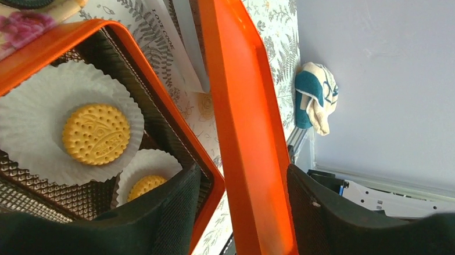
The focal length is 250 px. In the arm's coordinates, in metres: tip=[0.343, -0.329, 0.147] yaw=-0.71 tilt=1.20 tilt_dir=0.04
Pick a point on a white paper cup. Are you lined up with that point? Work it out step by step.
White paper cup: at (71, 86)
Spot straight below the gripper: (117, 145)
Gap right in the image ≈ -0.026 m
Gap up in the image ≈ 0.047 m
Image right, in the arm's axes = (cos(yaw), sin(yaw)) = (cos(-0.71), sin(-0.71)) = (0.758, -0.652)
Image up, in the arm's axes = (-sin(yaw), cos(yaw)) = (0.652, 0.758)
Move = gap right × image right + gap up × image up = -0.026 × (0.758, -0.652) + 0.047 × (0.652, 0.758) = (0.011, 0.053) m
New position = tip + move = (0.343, -0.329) + (0.011, 0.053) = (0.354, -0.276) m
Distance to move = √(0.011² + 0.053²) = 0.054 m
Lined up (within 0.02 m)? 0.054 ≥ 0.02, so no
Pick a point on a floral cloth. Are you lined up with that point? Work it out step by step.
Floral cloth: at (271, 7)
Spot straight below the gripper: (117, 145)
Gap right in the image ≈ 0.325 m
Gap up in the image ≈ 0.194 m
Image right, in the arm's axes = (cos(yaw), sin(yaw)) = (cos(-0.71), sin(-0.71)) = (0.758, -0.652)
Image up, in the arm's axes = (-sin(yaw), cos(yaw)) = (0.652, 0.758)
Move = gap right × image right + gap up × image up = 0.325 × (0.758, -0.652) + 0.194 × (0.652, 0.758) = (0.373, -0.065) m
New position = tip + move = (0.343, -0.329) + (0.373, -0.065) = (0.716, -0.394) m
Distance to move = √(0.373² + (-0.065)²) = 0.379 m
Lined up (within 0.02 m)? 0.379 ≥ 0.02, so no
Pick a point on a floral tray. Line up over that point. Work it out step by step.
Floral tray: at (24, 24)
Spot straight below the gripper: (117, 145)
Gap right in the image ≈ -0.048 m
Gap up in the image ≈ 0.084 m
Image right, in the arm's axes = (cos(yaw), sin(yaw)) = (cos(-0.71), sin(-0.71)) = (0.758, -0.652)
Image up, in the arm's axes = (-sin(yaw), cos(yaw)) = (0.652, 0.758)
Move = gap right × image right + gap up × image up = -0.048 × (0.758, -0.652) + 0.084 × (0.652, 0.758) = (0.018, 0.095) m
New position = tip + move = (0.343, -0.329) + (0.018, 0.095) = (0.361, -0.234) m
Distance to move = √(0.018² + 0.095²) = 0.097 m
Lined up already (within 0.02 m)? 0.097 ≥ 0.02, so no
